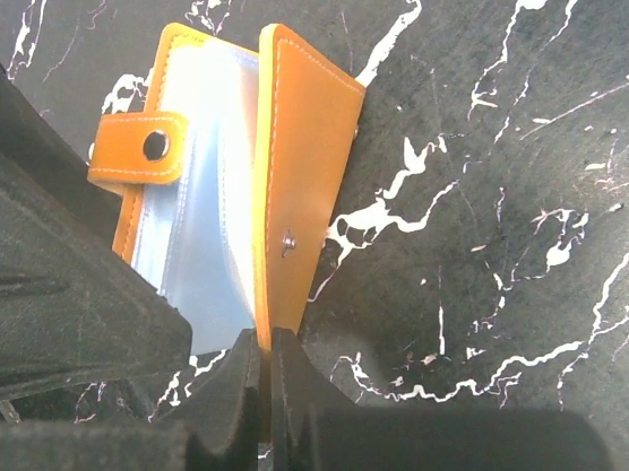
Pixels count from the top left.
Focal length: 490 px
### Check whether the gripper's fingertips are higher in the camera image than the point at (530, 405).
yes

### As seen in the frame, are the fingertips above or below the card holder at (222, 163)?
below

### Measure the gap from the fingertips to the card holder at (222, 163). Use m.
~0.054 metres

